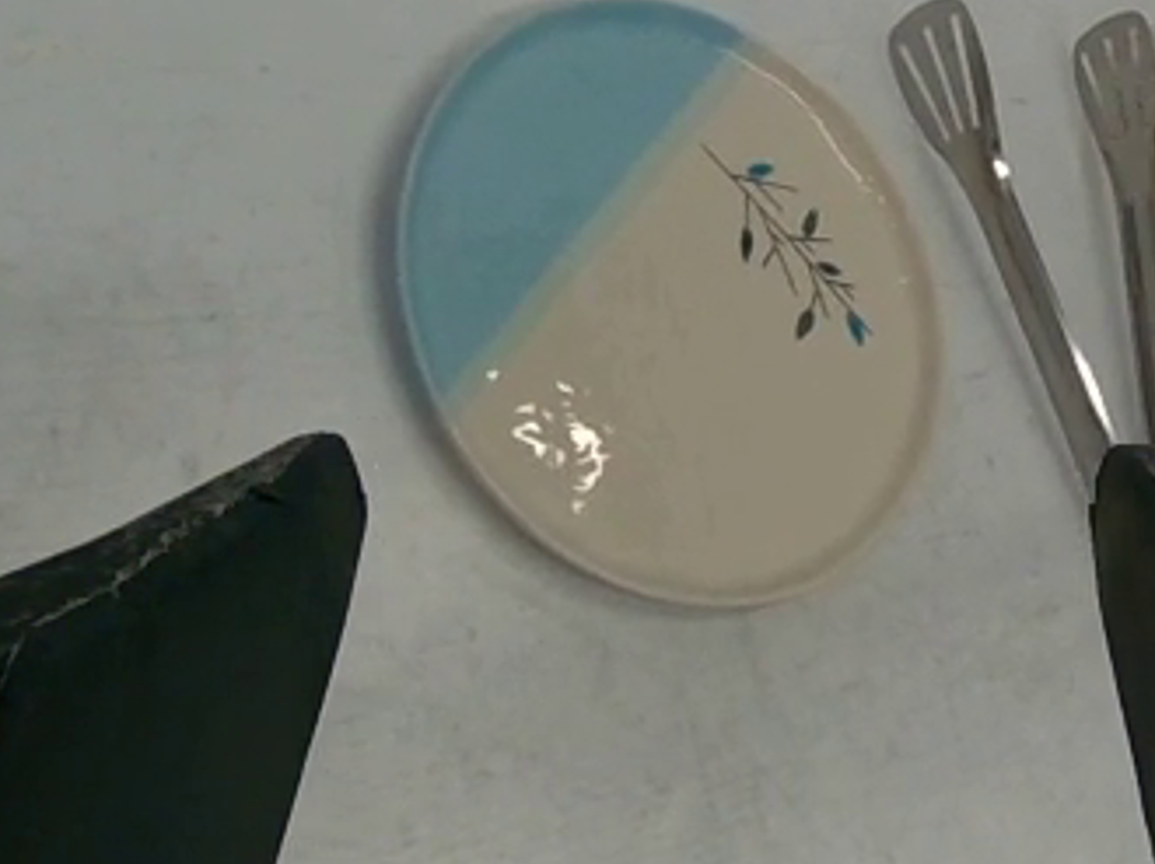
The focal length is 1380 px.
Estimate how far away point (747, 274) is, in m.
0.473
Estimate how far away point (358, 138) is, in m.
0.412
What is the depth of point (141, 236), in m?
0.367
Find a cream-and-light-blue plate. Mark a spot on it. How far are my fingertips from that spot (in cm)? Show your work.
Where the fingertips would meet: at (718, 472), depth: about 14.9 cm
Cream-and-light-blue plate: at (666, 288), depth: about 45.3 cm
Ahead = object depth - fingertip depth = 45.3 - 14.9 = 30.4 cm
Right of the fingertips: about -2.8 cm
Down from the fingertips: about -2.6 cm
Distance = sqrt(ahead^2 + right^2 + down^2) = sqrt(30.4^2 + (-2.8)^2 + (-2.6)^2) = 30.6 cm
